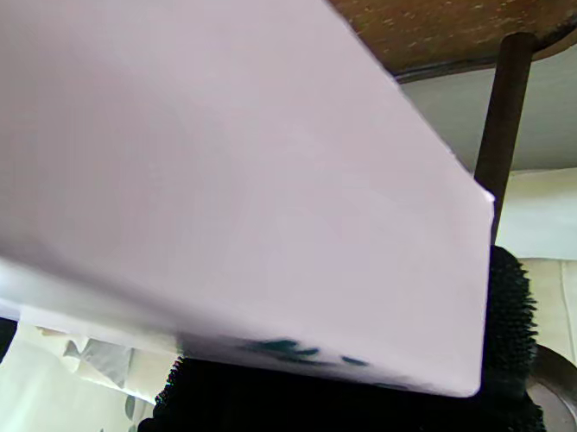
Taking the spot at pixel (263, 7) as the reference, the spot at pixel (555, 400) is farther away by 0.113 metres.
Of the spot at pixel (420, 244) and the spot at pixel (392, 61), the shallower in depth is the spot at pixel (420, 244).
Comparing the spot at pixel (542, 23) with the spot at pixel (263, 280), the nearer to the camera is the spot at pixel (263, 280).
The distance separating the spot at pixel (420, 244) and the spot at pixel (263, 7) is roughly 0.048 metres.
Seen from the camera, the spot at pixel (410, 33) lies at a depth of 0.255 metres.
